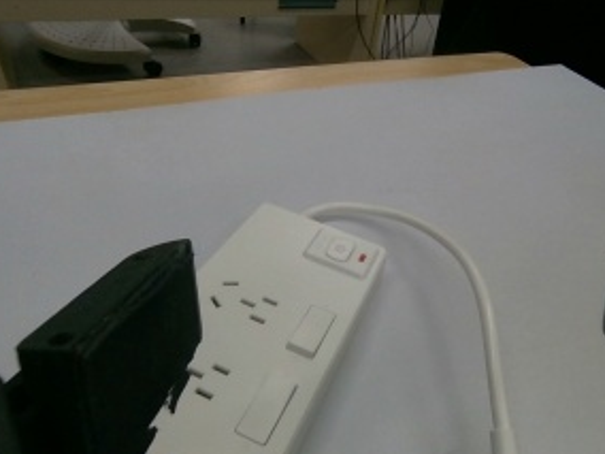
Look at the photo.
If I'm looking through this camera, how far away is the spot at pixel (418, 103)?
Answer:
Around 0.482 m.
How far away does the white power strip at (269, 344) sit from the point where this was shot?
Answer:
Around 0.218 m.
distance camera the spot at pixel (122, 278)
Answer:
Around 0.080 m.
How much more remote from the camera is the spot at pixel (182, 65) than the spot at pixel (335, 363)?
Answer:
Around 1.630 m.
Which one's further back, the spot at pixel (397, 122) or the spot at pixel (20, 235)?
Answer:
The spot at pixel (397, 122).
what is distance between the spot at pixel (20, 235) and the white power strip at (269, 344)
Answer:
Around 0.175 m.
